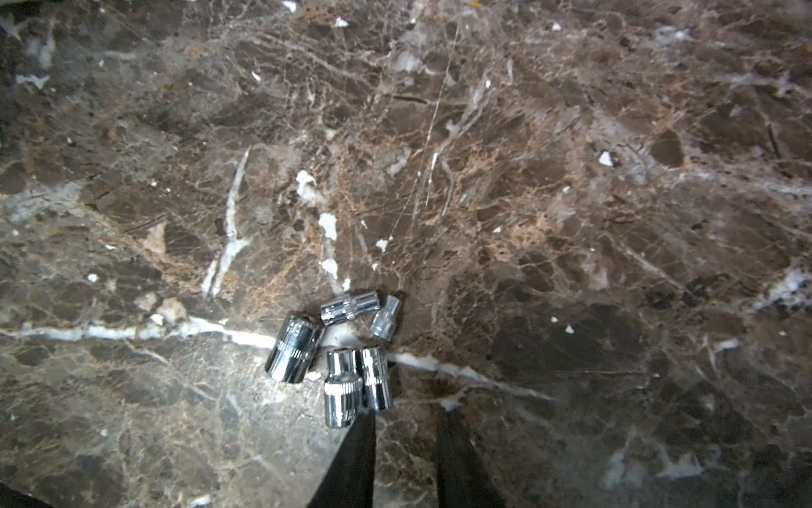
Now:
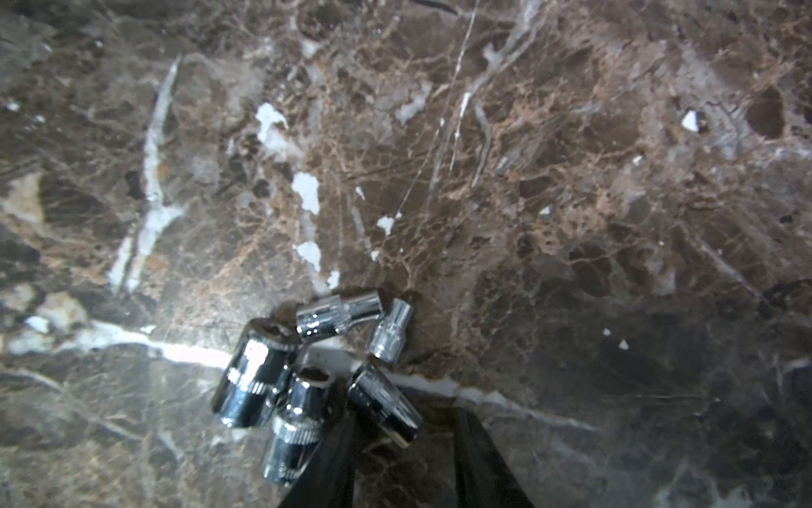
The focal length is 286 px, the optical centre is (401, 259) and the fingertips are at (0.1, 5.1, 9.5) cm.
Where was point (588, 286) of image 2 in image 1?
[536, 284]
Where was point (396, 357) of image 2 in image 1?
[390, 337]
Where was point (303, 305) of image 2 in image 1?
[325, 301]
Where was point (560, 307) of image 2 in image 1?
[514, 300]
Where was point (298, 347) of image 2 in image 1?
[322, 328]
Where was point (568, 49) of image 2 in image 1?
[506, 118]
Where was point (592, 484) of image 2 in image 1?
[553, 445]
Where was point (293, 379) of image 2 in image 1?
[319, 350]
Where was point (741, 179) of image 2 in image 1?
[653, 198]
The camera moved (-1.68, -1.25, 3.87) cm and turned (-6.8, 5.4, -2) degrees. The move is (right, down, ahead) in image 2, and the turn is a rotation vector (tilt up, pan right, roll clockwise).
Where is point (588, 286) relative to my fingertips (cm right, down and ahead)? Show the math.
Same point in image 1: (536, 284)
Lens distortion: small
Without the rotation = (536, 284) rotated by (6.8, -5.4, 2) degrees = (504, 254)
Parallax in x = 504 - 588 = -84 px
Pixels from centre = 504 - 401 = 103 px
Depth = (focal length × move right - pixels from centre × move ahead) / parallax = (286 × (-1.68) - 103 × 3.87) / (-84) = (-480.48 - 398.61) / (-84) = -879.09 / (-84) = 10.5 cm
Right of the camera = (x - centre x) × depth / focal length = (588 - 401) × 10.5 / 286 = 6.9 cm
Down from the camera = (y - centre y) × depth / focal length = (286 - 259) × 10.5 / 286 = 1.0 cm
From the fingertips = (right, down, depth) - fingertips = (6.9, 1.0, 10.5) - (0.1, 5.1, 9.5) = (6.8, -4.1, 1.0) cm
Between the fingers? no
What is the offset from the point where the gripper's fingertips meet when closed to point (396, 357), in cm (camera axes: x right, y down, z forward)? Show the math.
Same point in image 1: (390, 337)
Lens distortion: small
Without the rotation = (390, 337) rotated by (6.8, -5.4, 2) degrees = (361, 301)
Parallax in y = 301 - 357 = -56 px
Pixels from centre = 301 - 259 = 42 px
Depth = (focal length × move down - pixels from centre × move ahead) / parallax = (286 × (-1.25) - 42 × 3.87) / (-56) = (-357.5 - 162.54) / (-56) = -520.04 / (-56) = 9.3 cm
Right of the camera ≈ -0.2 cm
Down from the camera ≈ 2.9 cm
From the fingertips = (right, down, depth) - fingertips = (-0.2, 2.9, 9.3) - (0.1, 5.1, 9.5) = (-0.3, -2.2, -0.2) cm
Between the fingers? no
